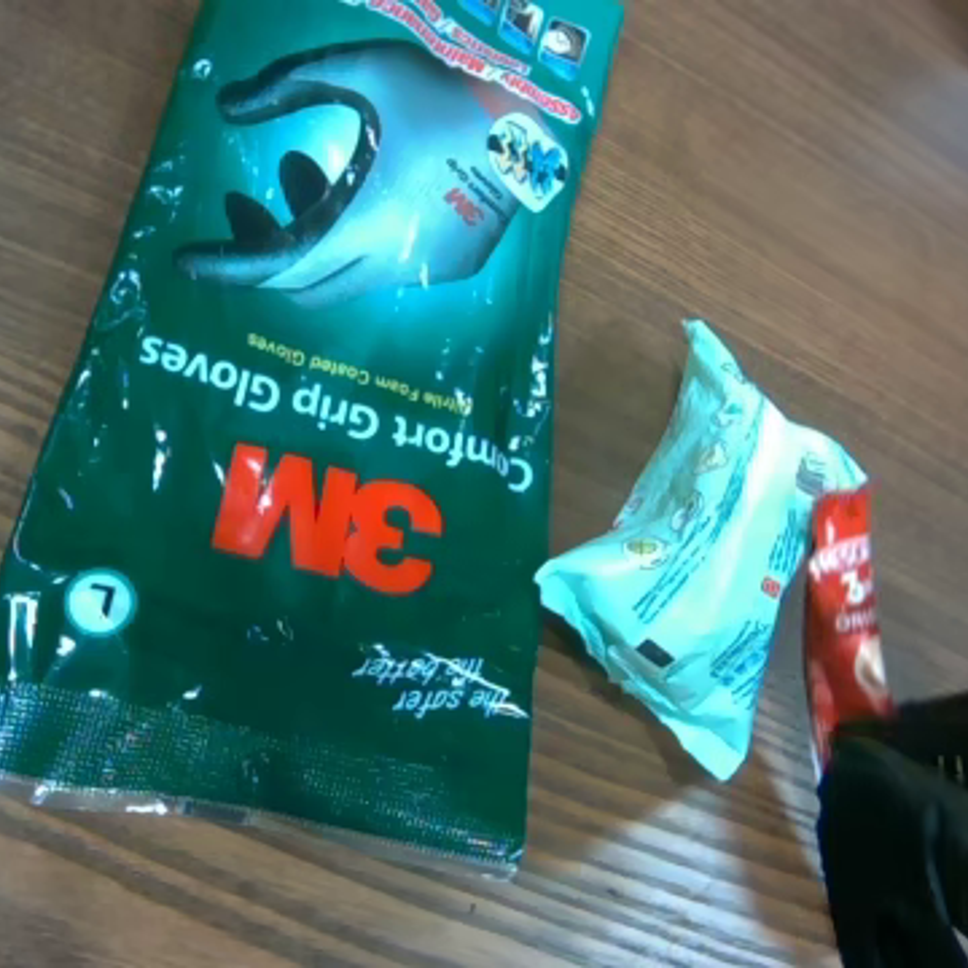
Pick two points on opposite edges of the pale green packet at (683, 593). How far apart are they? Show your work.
Actual size ≈ 9.4 cm
Opposite edges: (627, 689), (787, 421)
Apparent size = √((787 - 627)² + (689 - 421)²) = 312 px
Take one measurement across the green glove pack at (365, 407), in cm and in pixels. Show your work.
Actual size ≈ 13.1 cm
Opposite edges: (78, 364), (549, 436)
Apparent size = √((549 - 78)² + (436 - 364)²) = 476 px
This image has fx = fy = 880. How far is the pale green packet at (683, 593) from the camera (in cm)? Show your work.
Distance from the camera = focal length · actual size / apparent size = 880 · 9.4 / 312 = 26.5 cm
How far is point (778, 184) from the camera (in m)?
0.351
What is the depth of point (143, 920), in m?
0.201
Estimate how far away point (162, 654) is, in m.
0.205
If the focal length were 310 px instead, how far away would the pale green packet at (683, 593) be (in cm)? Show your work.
Distance from the camera = focal length · actual size / apparent size = 310 · 9.4 / 312 = 9.3 cm
